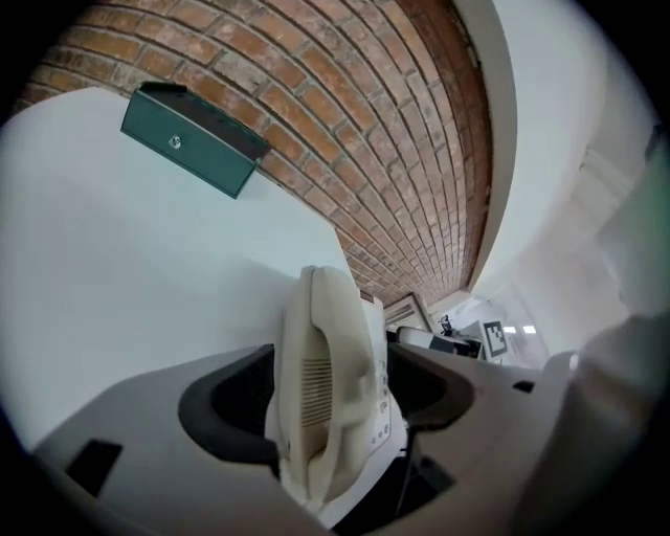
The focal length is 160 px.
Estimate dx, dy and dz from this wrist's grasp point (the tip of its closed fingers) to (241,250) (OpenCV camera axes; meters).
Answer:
(-0.126, -0.075, 0.074)

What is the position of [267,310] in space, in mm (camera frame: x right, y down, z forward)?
(-76, 49, 170)

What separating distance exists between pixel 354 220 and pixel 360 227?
5.0 centimetres

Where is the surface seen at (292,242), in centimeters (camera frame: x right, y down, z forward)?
(-7.8, -4.9, 29.2)

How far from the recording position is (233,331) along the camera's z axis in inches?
5.00

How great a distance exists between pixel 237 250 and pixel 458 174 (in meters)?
0.753

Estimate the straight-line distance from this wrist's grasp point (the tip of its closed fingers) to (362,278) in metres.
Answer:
0.814

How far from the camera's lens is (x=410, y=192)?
1.645ft

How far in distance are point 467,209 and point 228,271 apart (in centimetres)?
99.7

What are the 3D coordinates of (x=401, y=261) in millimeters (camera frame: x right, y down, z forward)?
(388, -40, 870)

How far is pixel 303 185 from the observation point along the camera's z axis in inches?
15.68

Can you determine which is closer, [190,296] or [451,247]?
[190,296]

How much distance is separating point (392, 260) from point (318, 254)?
595mm

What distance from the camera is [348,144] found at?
339 mm

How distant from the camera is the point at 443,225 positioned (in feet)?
2.319

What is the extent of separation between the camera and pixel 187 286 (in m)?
0.113

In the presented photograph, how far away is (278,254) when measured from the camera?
0.240 m

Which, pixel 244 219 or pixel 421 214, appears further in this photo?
pixel 421 214

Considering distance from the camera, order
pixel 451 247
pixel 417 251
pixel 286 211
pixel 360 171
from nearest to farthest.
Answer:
1. pixel 286 211
2. pixel 360 171
3. pixel 417 251
4. pixel 451 247

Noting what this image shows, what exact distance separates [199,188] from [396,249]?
77.8cm

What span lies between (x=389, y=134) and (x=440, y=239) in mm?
679

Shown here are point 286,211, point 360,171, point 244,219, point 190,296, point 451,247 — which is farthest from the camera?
point 451,247

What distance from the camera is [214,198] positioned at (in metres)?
0.185

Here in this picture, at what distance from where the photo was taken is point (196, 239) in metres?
0.140

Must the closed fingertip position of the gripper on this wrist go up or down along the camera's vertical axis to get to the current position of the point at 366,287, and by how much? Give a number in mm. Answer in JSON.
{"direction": "down", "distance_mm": 73}

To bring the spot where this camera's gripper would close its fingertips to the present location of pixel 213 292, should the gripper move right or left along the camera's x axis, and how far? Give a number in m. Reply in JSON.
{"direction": "left", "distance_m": 0.124}

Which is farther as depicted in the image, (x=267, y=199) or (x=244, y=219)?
(x=267, y=199)
